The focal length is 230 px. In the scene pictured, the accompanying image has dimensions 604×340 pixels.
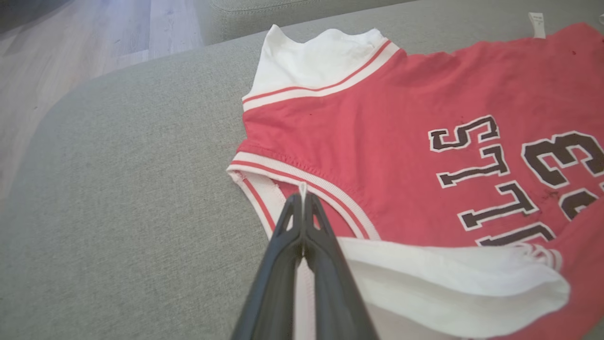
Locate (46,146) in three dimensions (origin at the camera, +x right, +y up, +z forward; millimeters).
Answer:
(-269, 18, 229)

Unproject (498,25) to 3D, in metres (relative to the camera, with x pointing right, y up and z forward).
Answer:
(0.265, 0.186, 0.295)

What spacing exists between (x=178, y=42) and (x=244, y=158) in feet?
3.764

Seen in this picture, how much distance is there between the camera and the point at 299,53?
253mm

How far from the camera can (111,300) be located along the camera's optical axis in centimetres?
14.0

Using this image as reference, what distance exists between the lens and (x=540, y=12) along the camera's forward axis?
12.88 inches

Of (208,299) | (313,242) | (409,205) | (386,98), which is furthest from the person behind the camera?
(386,98)

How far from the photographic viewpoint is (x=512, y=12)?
0.321 metres

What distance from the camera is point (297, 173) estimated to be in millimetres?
172

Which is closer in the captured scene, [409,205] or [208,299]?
[208,299]

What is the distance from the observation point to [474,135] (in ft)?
0.614

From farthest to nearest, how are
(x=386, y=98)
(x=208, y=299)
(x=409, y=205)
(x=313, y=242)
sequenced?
(x=386, y=98) > (x=409, y=205) > (x=208, y=299) > (x=313, y=242)

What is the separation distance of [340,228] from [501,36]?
12.83 inches

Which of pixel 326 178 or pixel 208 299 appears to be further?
pixel 326 178

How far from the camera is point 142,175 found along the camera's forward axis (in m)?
0.189

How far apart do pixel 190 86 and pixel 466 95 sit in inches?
11.04

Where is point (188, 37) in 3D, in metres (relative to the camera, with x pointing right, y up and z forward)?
(-0.522, 0.588, 1.051)

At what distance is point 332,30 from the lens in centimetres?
25.9

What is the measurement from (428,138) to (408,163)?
32 mm

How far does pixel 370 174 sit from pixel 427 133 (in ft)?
0.213

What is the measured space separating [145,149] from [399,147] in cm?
22.0

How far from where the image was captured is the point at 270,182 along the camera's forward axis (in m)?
0.173

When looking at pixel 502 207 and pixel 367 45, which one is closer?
pixel 502 207
